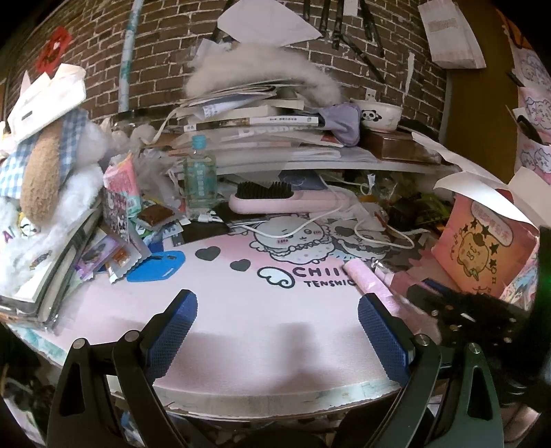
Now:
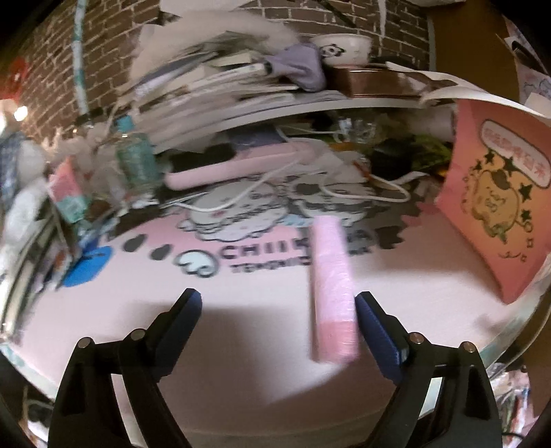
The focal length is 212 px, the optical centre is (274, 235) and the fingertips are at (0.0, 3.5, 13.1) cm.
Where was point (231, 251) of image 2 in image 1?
[302, 271]
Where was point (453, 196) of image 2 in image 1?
[445, 247]
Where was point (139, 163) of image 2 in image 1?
[201, 180]
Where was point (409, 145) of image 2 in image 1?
[415, 201]
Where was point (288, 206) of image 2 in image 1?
[333, 243]
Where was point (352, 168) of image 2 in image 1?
[375, 219]
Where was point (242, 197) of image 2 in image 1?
[298, 231]
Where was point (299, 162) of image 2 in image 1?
[339, 210]
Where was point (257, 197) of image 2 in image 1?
[309, 232]
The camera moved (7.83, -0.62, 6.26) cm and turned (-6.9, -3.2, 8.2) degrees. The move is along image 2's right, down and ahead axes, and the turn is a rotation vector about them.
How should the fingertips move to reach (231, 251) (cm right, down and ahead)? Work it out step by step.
Same point in image 1: (302, 271)
Lens distortion: small
Without the rotation = (302, 271) rotated by (6.9, 3.2, -8.2) degrees = (317, 240)
Parallax in x = 317 − 231 = 86 px
Pixels from centre = 317 − 274 = 43 px
Depth = (focal length × move right − pixels from centre × move ahead) / parallax = (212 × 7.83 − 43 × 6.26) / 86 = (1659.96 − 269.18) / 86 = 1390.78 / 86 = 16.2 cm
Right of the camera = (x − centre x) × depth / focal length = (231 − 274) × 16.2 / 212 = -3.3 cm
Down from the camera = (y − centre y) × depth / focal length = (251 − 235) × 16.2 / 212 = 1.2 cm
From the fingertips = (right, down, depth) − fingertips = (-3.3, 1.2, 16.2) − (0.0, 3.5, 13.1) = (-3.3, -2.3, 3.1) cm
Would the fingertips close on that exact spot? no
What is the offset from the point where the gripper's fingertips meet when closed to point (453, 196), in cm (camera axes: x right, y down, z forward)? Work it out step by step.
Same point in image 1: (445, 247)
Lens distortion: too large to triangulate
Depth ≈ 15.7 cm
Right of the camera ≈ 18.4 cm
Down from the camera ≈ -4.0 cm
From the fingertips = (right, down, depth) − fingertips = (18.4, -4.0, 15.7) − (0.0, 3.5, 13.1) = (18.4, -7.5, 2.6) cm
Would the fingertips close on that exact spot? no
